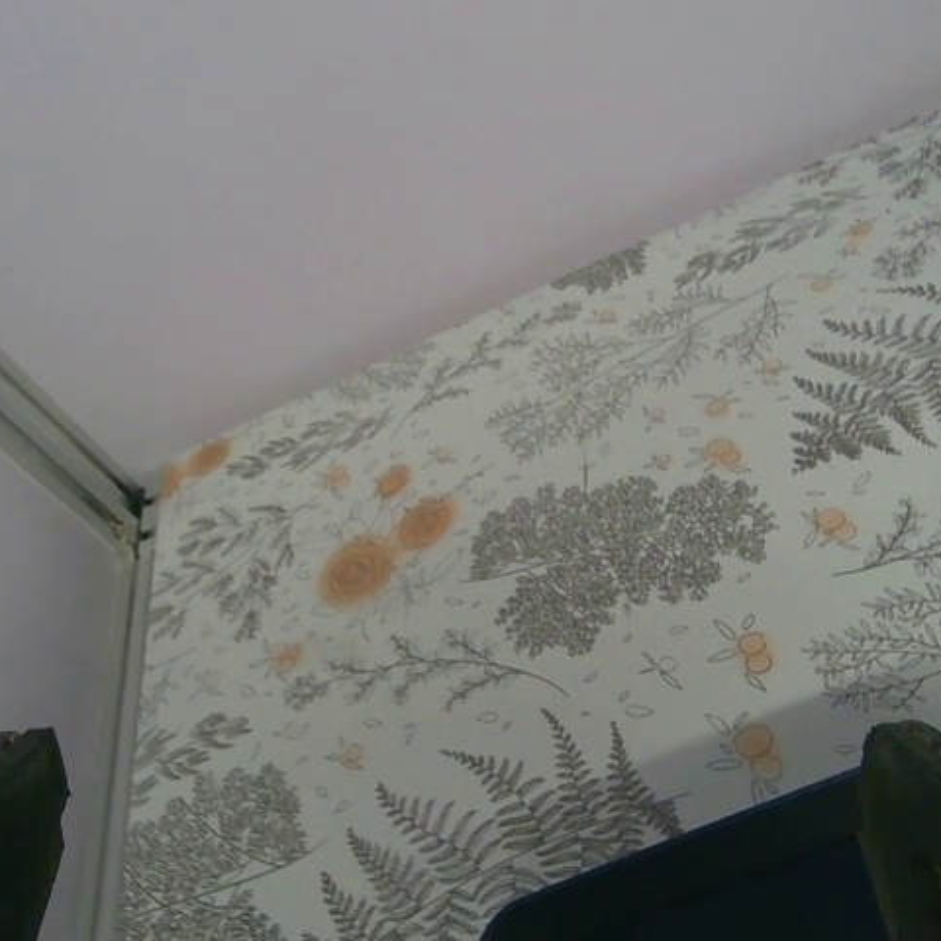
Which side would I find the dark blue bin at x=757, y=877 on relative to my fingers, left or right? -> right
if the hand moves 20 cm straight ahead, does it still fall short of the dark blue bin
Answer yes or no. -> no
On the wrist camera, does the arm need to shift up or down to be pointed dead at the dark blue bin? -> down
